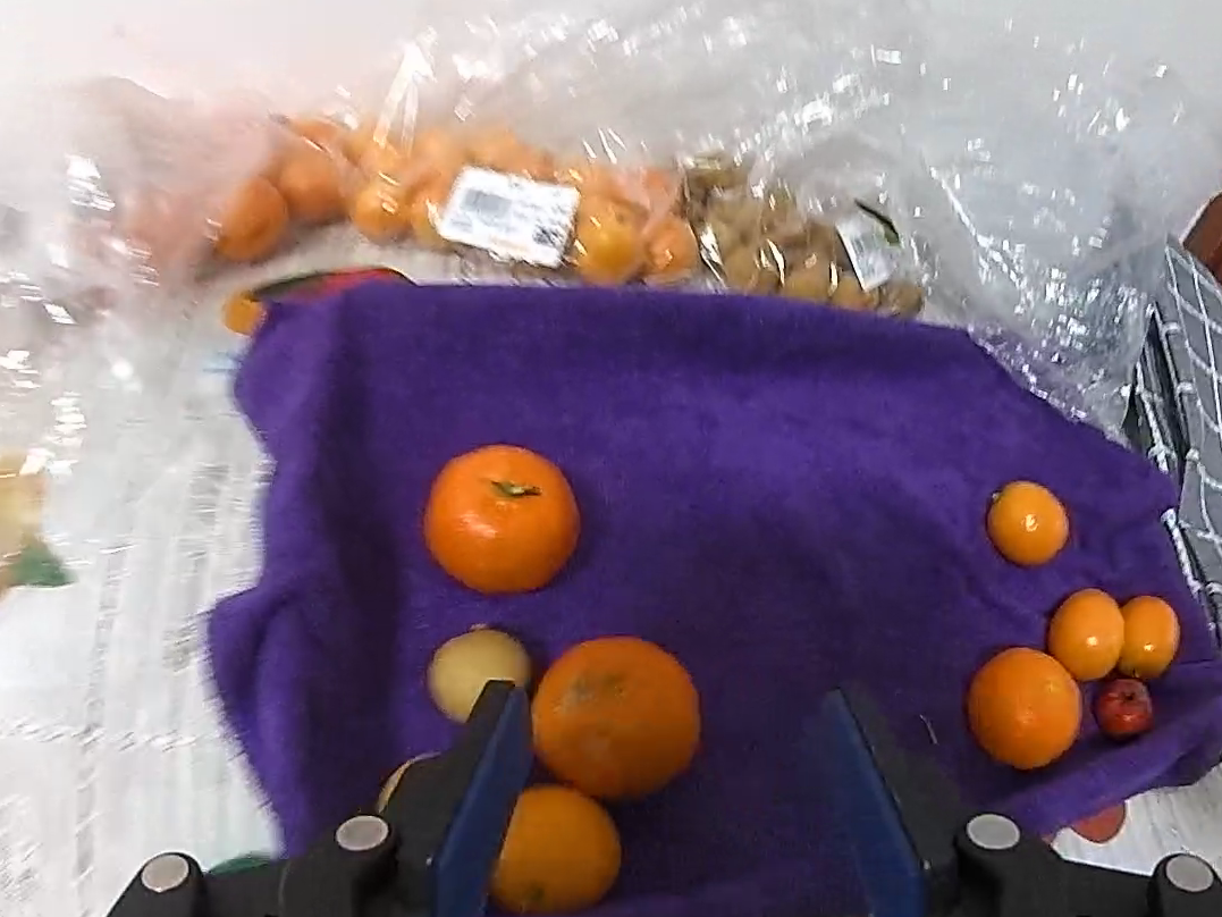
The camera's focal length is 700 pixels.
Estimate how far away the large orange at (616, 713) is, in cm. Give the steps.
True span ~ 4.0 cm
Opposite edges: (616, 637), (616, 799)
Apparent span = 799 - 637 = 162 px
Depth = focal length * true span / apparent span = 700 * 4.0 / 162 = 17.3 cm
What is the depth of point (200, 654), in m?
0.166
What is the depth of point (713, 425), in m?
0.265
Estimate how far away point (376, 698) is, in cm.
16.6
